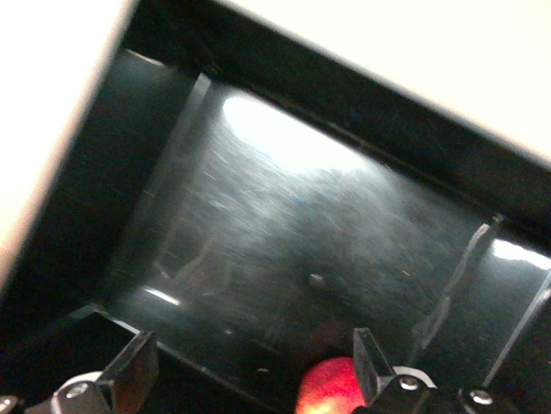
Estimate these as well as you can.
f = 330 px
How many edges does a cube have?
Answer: 12 edges
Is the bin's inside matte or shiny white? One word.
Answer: Black
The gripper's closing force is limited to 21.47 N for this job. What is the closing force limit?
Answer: 21.47 N
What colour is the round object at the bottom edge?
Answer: Red with some yellow
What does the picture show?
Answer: A gripper's dark fingers are over a shiny, open-topped container, with a rounded fruit-like object partly in view at the bottom edge.
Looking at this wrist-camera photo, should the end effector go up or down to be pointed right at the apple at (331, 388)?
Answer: down
